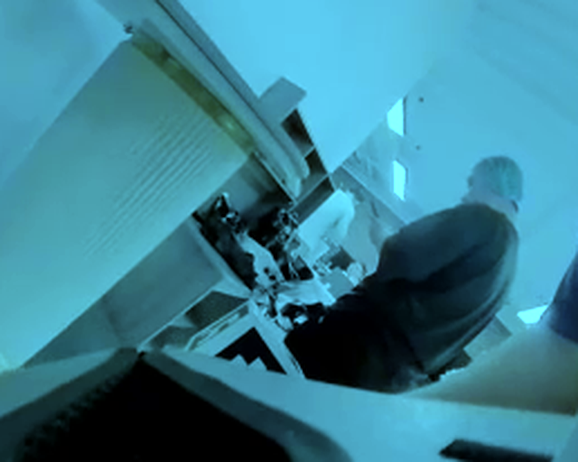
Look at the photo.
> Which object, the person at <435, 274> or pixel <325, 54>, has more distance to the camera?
Pixel <325, 54>.
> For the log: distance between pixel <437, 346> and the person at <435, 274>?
0.216 m.
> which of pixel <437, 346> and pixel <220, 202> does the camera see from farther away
Pixel <220, 202>.
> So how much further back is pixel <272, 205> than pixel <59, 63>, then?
1.060 m.
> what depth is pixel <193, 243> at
1.111 m.
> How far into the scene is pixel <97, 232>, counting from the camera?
0.443 m.
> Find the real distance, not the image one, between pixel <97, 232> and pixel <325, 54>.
1.177 m.
